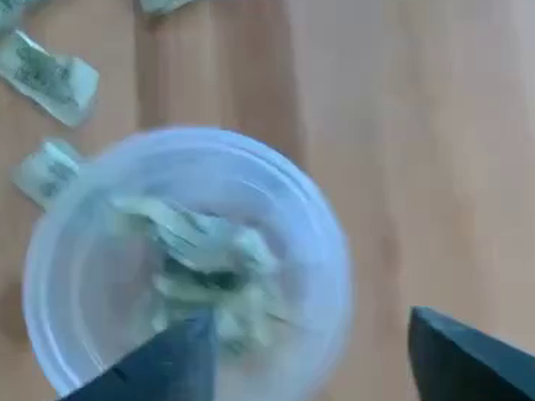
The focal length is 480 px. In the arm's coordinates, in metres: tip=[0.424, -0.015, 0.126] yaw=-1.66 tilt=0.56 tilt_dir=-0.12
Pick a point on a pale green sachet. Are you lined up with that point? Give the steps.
Pale green sachet: at (56, 79)
Going straight down, the gripper lands at: (300, 331)
Offset right in the picture ≈ -0.124 m
Offset up in the picture ≈ 0.129 m
Picture right, in the arm's axes = (cos(yaw), sin(yaw)) = (cos(-1.66), sin(-1.66)) = (-0.089, -0.996)
Picture up, in the arm's axes = (-sin(yaw), cos(yaw)) = (0.996, -0.089)
Move = offset right × picture right + offset up × picture up = -0.124 × (-0.089, -0.996) + 0.129 × (0.996, -0.089) = (0.140, 0.112) m
Goal = tip + move = (0.424, -0.015) + (0.140, 0.112) = (0.564, 0.097) m
Distance to move = √(0.140² + 0.112²) = 0.179 m
Lined up (within 0.02 m)? 0.179 ≥ 0.02, so no
